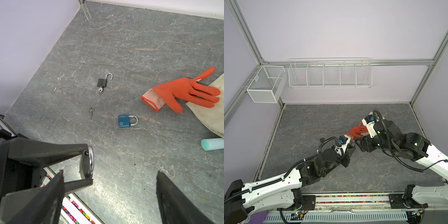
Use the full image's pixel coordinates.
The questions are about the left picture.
Lining my fingers up with the open padlock at (x=102, y=82) takes a sideways move of 2 centimeters to the left.
Lining my fingers up with the key at (x=91, y=110) takes a sideways move of 6 centimeters to the left.
Lining my fingers up with the blue padlock at (x=127, y=121) takes a sideways move of 6 centimeters to the right.
